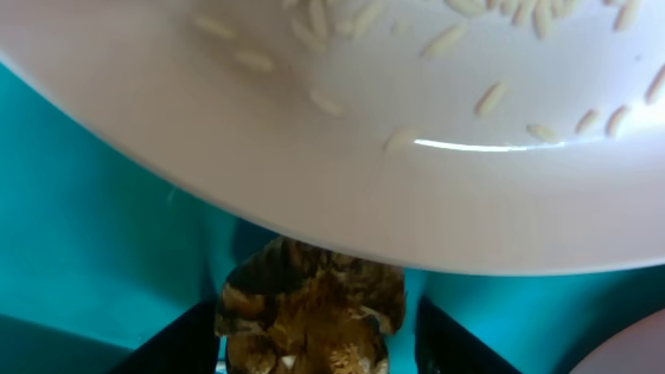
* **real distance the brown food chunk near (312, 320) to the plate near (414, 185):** 1.3 in.
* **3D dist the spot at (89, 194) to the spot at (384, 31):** 2.6 in.
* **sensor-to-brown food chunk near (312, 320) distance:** 3.0 in.
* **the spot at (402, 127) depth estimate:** 2.8 in.
